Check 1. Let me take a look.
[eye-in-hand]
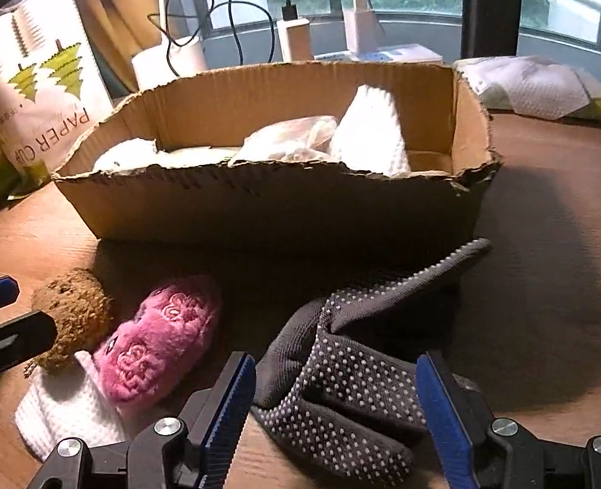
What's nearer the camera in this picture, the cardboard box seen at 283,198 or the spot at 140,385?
The spot at 140,385 is the nearer one.
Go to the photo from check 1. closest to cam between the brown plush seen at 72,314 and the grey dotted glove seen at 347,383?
That's the grey dotted glove.
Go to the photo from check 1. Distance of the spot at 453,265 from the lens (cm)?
I'd estimate 12.3cm.
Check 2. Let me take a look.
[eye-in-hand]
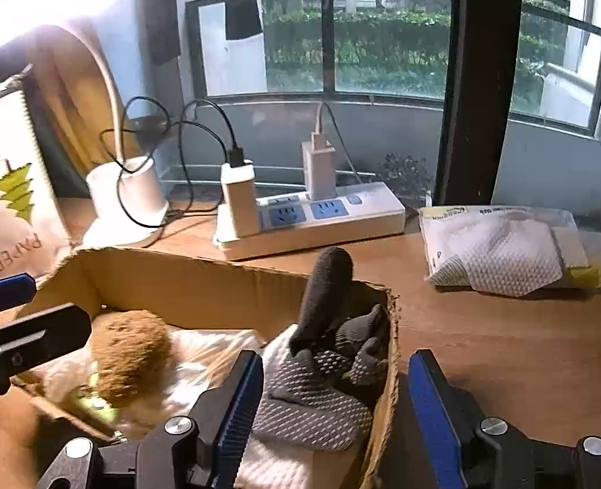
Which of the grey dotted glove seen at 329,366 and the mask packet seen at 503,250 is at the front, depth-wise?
The nearer one is the grey dotted glove.
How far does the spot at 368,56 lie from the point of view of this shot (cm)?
The depth is 42.4cm.
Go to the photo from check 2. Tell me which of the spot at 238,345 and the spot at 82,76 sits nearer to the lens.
Going with the spot at 238,345.
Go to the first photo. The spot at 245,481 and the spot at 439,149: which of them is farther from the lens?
That's the spot at 439,149.
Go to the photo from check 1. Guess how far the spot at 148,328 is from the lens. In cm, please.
14.2cm or so.
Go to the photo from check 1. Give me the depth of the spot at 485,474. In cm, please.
Its depth is about 5.7cm.
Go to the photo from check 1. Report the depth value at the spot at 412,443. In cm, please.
I'd say 11.6cm.
